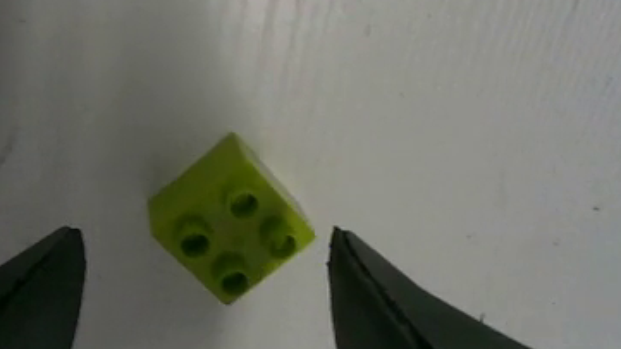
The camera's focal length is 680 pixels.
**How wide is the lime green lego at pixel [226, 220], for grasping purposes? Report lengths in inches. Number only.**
1.2

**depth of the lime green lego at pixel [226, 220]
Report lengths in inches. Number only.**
6.8

